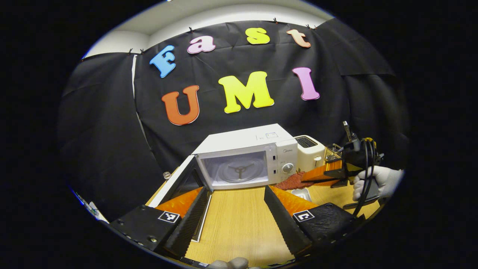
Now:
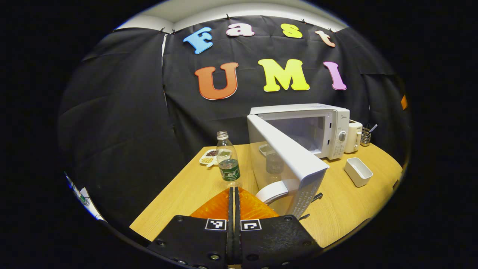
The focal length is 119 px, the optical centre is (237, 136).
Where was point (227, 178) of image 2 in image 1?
hidden
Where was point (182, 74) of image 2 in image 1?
[152, 99]
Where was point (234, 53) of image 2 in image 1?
[195, 74]
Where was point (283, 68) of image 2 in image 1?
[244, 84]
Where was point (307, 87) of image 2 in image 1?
[272, 102]
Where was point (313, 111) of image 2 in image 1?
[253, 147]
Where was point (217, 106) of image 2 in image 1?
[185, 130]
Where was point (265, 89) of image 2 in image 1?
[226, 110]
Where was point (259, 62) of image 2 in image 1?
[219, 81]
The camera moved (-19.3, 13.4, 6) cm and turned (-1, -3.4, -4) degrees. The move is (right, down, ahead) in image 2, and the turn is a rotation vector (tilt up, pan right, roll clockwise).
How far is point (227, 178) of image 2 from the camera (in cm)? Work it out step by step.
In image 1: hidden, so can't triangulate
Depth by eye: about 32.8 cm
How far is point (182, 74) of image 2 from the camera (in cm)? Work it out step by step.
In image 1: (152, 99)
Lens distortion: too large to triangulate
Depth by eye: about 66.2 cm
